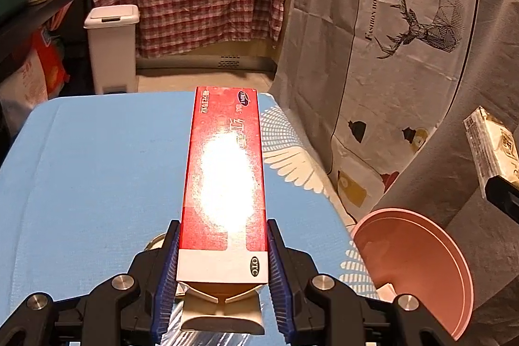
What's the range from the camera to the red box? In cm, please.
10.8 cm
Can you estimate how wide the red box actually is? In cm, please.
3.3 cm
